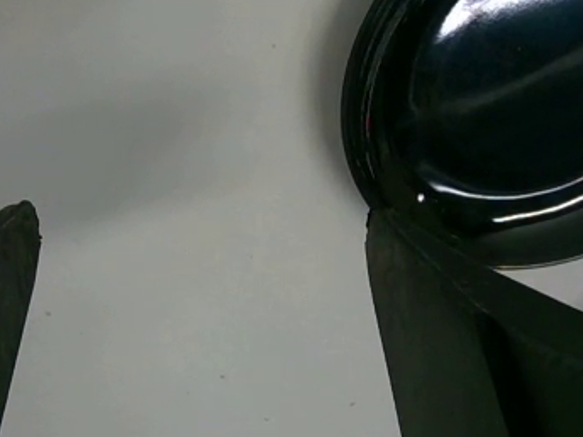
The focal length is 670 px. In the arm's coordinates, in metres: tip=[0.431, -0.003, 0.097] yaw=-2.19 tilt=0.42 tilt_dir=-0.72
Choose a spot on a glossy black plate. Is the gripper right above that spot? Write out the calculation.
Glossy black plate: at (555, 55)
Going straight down, the gripper lands at: (199, 83)
Gap right in the image ~ 0.119 m
Gap up in the image ~ 0.009 m
Image right, in the arm's axes = (cos(yaw), sin(yaw)) = (cos(-2.19), sin(-2.19)) = (-0.580, -0.814)
Image up, in the arm's axes = (-sin(yaw), cos(yaw)) = (0.814, -0.580)
Move = gap right * image right + gap up * image up = 0.119 * (-0.580, -0.814) + 0.009 * (0.814, -0.580) = (-0.062, -0.102) m
Goal = tip + move = (0.431, -0.003) + (-0.062, -0.102) = (0.369, -0.105) m
Length of the move = sqrt((-0.062)**2 + (-0.102)**2) = 0.119 m
Lined up (within 0.02 m)? 0.119 >= 0.02, so no
